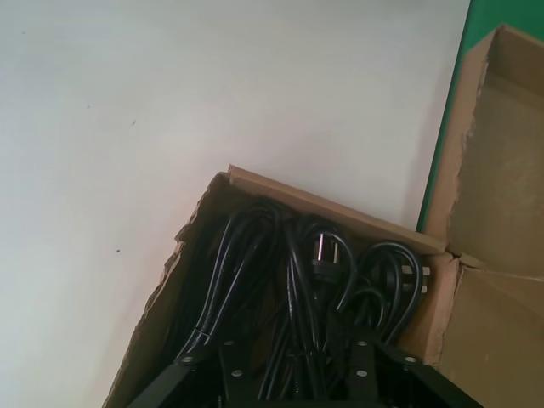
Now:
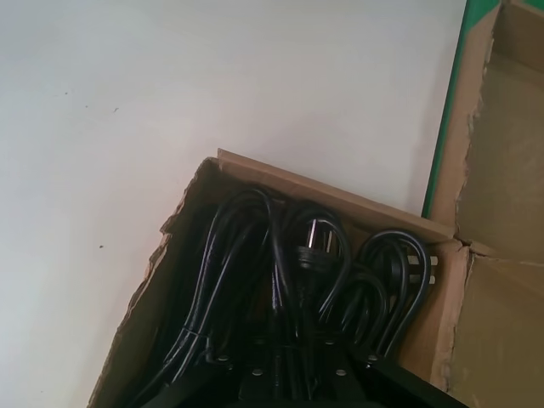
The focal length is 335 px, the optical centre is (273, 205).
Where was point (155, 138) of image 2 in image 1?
[170, 151]
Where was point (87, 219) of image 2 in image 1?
[106, 226]
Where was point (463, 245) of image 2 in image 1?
[454, 257]
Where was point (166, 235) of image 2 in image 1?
[180, 242]
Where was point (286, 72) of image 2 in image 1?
[293, 90]
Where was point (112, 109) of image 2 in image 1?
[131, 123]
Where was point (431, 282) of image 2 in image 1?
[423, 291]
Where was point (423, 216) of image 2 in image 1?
[418, 228]
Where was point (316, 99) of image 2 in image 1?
[320, 116]
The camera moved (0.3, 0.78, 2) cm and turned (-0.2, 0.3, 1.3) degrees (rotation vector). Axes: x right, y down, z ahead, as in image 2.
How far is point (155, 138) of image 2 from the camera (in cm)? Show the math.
In image 1: (170, 151)
Lens distortion: small
With the camera's turn undone = (170, 151) rotated by (0.2, -0.3, -1.3) degrees = (167, 152)
Parallax in y = 152 − 138 = 14 px
Pixels from centre = 152 − 205 = -53 px
Depth = (focal length × move down − pixels from centre × move ahead) ÷ parallax = (335 × 0.78 − (-53) × 2) ÷ 14 = (261.3 − (-106)) ÷ 14 = 367.3 ÷ 14 = 26.2 cm
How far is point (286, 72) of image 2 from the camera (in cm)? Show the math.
In image 1: (293, 90)
Lens distortion: small
With the camera's turn undone = (293, 90) rotated by (0.2, -0.3, -1.3) degrees = (289, 88)
Parallax in y = 88 − 72 = 16 px
Pixels from centre = 88 − 205 = -117 px
Depth = (focal length × move down − pixels from centre × move ahead) ÷ parallax = (335 × 0.78 − (-117) × 2) ÷ 16 = (261.3 − (-234)) ÷ 16 = 495.3 ÷ 16 = 31.0 cm
